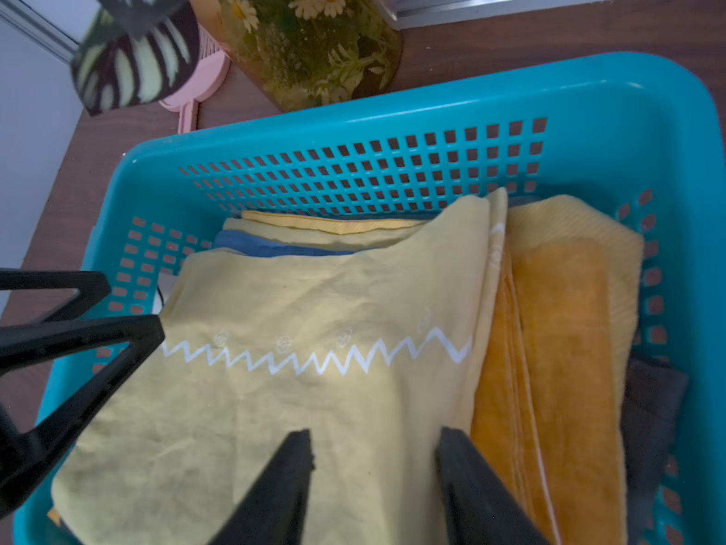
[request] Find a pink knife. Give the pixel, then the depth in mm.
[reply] This photo doesn't show any pink knife.
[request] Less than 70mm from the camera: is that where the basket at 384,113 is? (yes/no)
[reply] No.
